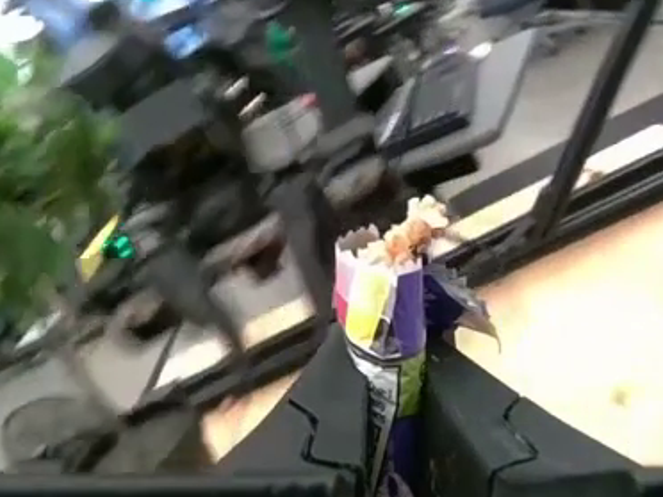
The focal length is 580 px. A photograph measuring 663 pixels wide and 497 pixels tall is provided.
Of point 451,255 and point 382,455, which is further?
point 451,255

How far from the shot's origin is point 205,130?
0.939 feet

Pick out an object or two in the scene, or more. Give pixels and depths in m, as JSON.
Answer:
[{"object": "wrapped bar", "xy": [384, 330], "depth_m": 0.087}]

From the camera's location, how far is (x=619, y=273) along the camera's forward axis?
0.520 meters

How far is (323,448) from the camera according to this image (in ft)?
0.204

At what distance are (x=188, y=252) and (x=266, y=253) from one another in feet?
0.136

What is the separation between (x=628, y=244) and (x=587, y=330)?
0.122m

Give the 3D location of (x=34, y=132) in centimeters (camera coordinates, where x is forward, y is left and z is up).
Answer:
(38.2, 20.0, 7.8)

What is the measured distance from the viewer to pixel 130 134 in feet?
0.943

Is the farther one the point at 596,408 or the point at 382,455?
the point at 596,408

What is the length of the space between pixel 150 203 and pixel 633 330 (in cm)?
37.3

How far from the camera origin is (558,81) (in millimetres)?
3568

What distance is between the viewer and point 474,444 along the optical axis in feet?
0.210

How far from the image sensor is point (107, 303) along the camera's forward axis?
31.3 cm

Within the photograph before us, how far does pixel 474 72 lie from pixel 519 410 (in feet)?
3.715

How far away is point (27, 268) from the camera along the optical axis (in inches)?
14.14

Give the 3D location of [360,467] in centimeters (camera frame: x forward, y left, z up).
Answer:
(6.1, -0.3, -2.3)

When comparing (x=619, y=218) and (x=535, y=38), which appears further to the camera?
(x=535, y=38)
